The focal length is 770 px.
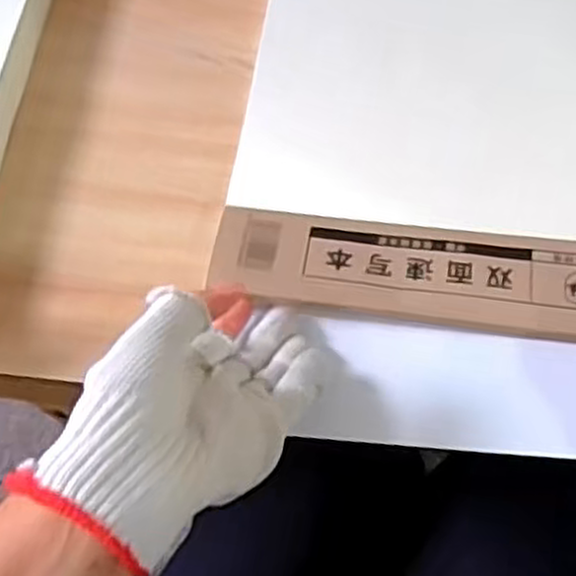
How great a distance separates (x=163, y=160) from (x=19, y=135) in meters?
0.09

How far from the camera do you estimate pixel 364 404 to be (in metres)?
0.41

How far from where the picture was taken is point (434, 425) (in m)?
0.41

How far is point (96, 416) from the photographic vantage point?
0.31 metres

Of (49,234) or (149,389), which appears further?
(49,234)

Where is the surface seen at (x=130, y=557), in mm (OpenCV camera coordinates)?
(-59, 103, 301)

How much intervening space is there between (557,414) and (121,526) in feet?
0.78

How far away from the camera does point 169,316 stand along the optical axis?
34.3cm

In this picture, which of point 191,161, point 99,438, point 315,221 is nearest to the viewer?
point 99,438

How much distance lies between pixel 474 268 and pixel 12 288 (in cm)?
26.9

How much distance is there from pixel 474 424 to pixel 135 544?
7.59 inches

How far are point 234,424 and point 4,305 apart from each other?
19.3 centimetres

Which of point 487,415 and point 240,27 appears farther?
point 240,27

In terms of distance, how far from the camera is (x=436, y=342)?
0.44 m

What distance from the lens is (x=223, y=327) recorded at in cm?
43.0

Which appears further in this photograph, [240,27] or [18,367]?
[240,27]

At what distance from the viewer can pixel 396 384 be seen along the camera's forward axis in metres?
0.42

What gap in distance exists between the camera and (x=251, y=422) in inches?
13.83

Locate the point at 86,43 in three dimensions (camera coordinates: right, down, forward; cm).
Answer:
(-13.1, -16.2, 53.8)

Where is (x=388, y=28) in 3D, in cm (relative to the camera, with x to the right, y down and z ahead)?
(7.0, -18.0, 52.9)

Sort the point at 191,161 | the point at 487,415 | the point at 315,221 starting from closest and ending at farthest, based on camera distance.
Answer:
the point at 487,415
the point at 315,221
the point at 191,161

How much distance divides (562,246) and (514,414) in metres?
0.11

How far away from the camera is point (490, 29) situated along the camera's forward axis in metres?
0.53
